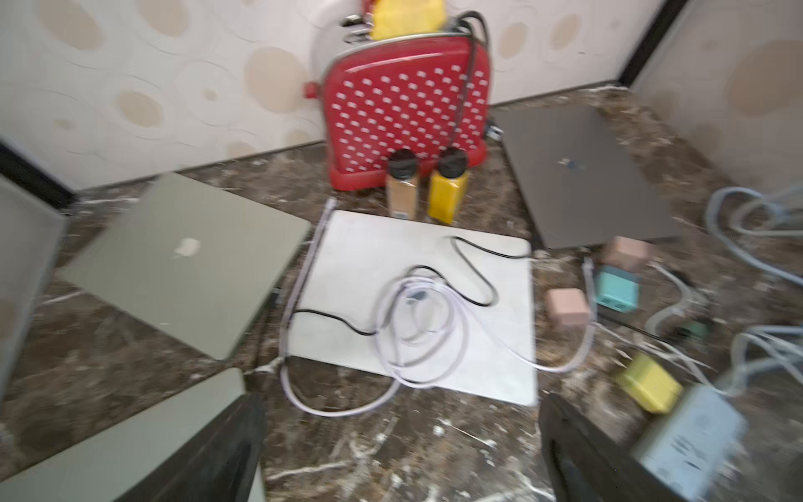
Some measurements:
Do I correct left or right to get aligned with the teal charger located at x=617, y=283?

right

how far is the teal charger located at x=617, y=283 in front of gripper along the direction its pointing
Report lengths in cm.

24.9

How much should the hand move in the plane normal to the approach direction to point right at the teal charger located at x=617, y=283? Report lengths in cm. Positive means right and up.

28.9, -11.5

